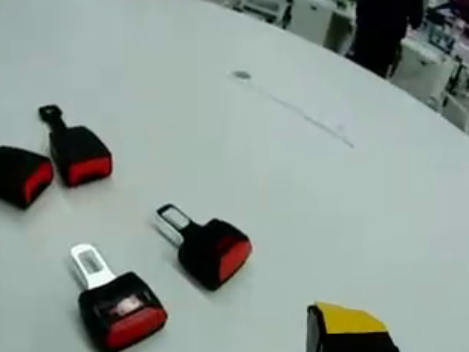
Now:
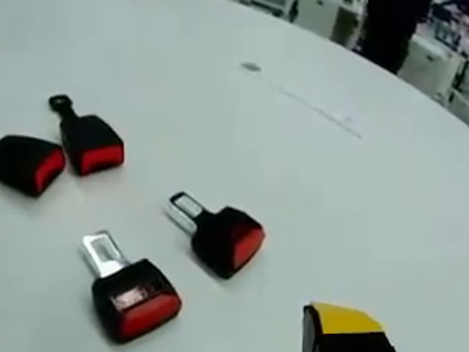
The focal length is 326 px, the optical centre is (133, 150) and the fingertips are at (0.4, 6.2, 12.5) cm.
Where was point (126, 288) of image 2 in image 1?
[113, 299]
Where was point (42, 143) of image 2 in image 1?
[30, 154]
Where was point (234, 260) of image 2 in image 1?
[220, 273]
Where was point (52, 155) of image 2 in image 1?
[41, 167]
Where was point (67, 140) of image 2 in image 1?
[56, 151]
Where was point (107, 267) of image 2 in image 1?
[94, 279]
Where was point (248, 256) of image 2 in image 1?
[234, 268]
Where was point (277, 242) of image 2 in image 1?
[265, 252]
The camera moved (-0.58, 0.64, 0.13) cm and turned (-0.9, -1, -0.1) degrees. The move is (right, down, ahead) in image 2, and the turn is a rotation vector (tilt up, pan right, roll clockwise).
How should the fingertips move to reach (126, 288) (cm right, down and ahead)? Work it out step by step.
In image 1: (113, 299)
Lens distortion: too large to triangulate
Depth by eye: about 20.8 cm
Right of the camera: about -0.5 cm
Down from the camera: about 9.3 cm
From the fingertips = (right, down, depth) - fingertips = (-0.5, 9.3, 20.8) - (0.4, 6.2, 12.5) = (-0.9, 3.1, 8.3) cm
Between the fingers? no
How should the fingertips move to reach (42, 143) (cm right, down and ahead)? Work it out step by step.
In image 1: (30, 154)
Lens distortion: small
Corrected for the turn = (30, 154) rotated by (0.9, 1, 0.1) degrees = (36, 149)
Disparity in x = 36 - 42 = -6 px, too small to triangulate
Depth by eye: about 31.0 cm
Right of the camera: about -9.0 cm
Down from the camera: about -0.8 cm
From the fingertips = (right, down, depth) - fingertips = (-9.0, -0.8, 31.0) - (0.4, 6.2, 12.5) = (-9.4, -7.0, 18.5) cm
Between the fingers? no
